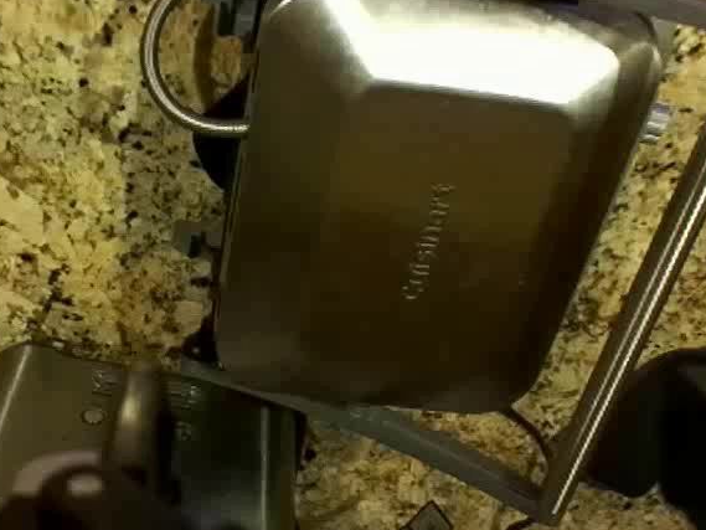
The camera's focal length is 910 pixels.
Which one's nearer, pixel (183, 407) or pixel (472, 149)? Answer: Pixel (472, 149).
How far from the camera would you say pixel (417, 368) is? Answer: 596 mm.
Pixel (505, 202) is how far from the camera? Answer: 540 mm.
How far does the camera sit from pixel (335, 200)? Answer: 527 mm.
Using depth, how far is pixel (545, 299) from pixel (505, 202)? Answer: 80 mm.
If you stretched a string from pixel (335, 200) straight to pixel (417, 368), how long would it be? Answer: 135 mm.
